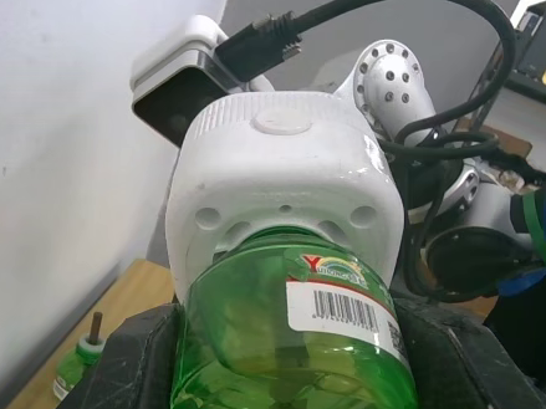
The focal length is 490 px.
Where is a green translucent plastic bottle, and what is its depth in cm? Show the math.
Pixel: (292, 384)
Edges: (178, 351), (403, 351)
Size in pixels = 403 - 178 = 225 px
Real size: about 3.6 cm
Distance from the camera = focal length * real size / size in pixels = 490 * 3.6 / 225 = 7.8 cm
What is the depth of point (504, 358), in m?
0.068
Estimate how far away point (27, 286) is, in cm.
35.7
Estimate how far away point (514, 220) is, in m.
0.301
